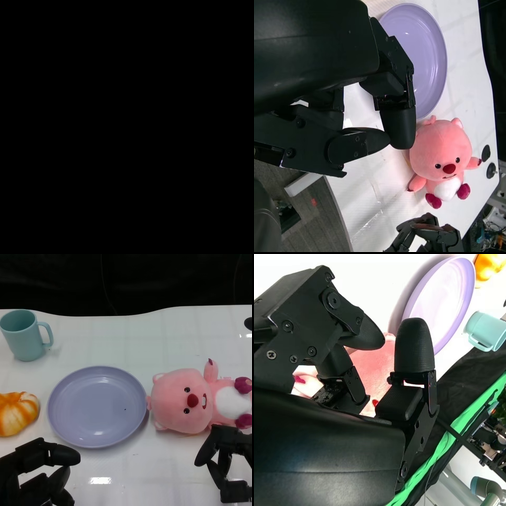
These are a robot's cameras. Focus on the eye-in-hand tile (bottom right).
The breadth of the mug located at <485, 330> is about 10.6 centimetres.
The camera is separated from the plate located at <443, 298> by 36.7 centimetres.
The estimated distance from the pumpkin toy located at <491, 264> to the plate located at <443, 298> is 10.9 centimetres.
